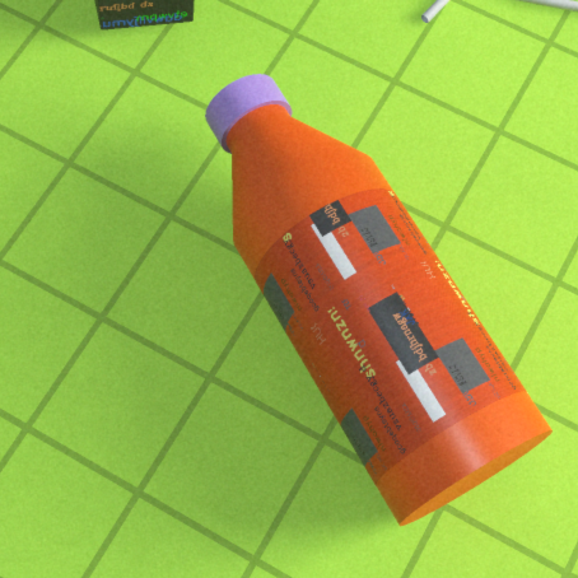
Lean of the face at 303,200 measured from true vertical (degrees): 80
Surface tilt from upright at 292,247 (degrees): 57
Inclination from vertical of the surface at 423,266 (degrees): 51
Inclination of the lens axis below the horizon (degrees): 69
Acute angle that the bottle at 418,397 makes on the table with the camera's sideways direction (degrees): 61
